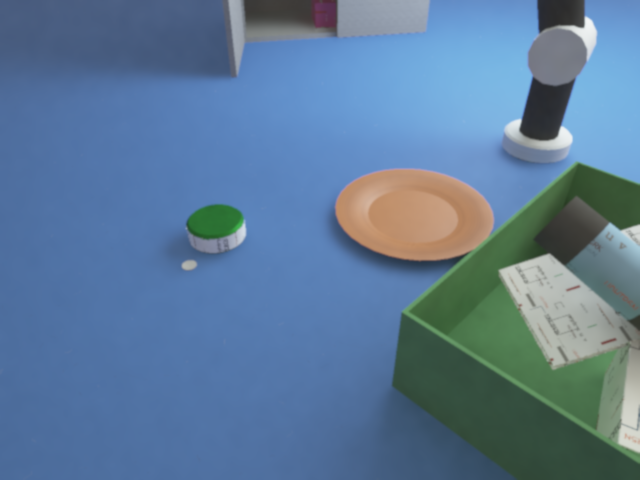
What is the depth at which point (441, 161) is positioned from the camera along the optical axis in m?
0.961

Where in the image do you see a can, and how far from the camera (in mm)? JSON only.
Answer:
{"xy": [216, 228], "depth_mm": 750}

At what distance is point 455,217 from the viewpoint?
0.819m

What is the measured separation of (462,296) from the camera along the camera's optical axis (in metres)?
0.608

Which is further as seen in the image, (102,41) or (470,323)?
(102,41)

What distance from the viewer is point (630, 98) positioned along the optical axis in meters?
1.172

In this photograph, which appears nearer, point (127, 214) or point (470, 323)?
point (470, 323)

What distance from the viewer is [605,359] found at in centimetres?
60.3

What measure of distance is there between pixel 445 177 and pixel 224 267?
1.347 feet

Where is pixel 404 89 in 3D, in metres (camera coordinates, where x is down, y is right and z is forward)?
(-0.354, 0.199, 1.220)

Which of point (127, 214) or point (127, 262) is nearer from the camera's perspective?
point (127, 262)

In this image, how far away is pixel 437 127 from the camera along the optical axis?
1.068m

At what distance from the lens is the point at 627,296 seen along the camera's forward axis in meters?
0.483

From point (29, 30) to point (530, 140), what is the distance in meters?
1.498

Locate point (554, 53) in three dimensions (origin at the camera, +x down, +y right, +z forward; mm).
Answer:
(-302, 380, 842)

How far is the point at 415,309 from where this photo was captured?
517mm

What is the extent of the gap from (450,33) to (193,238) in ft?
3.769

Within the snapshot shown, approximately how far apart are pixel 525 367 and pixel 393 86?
821 millimetres
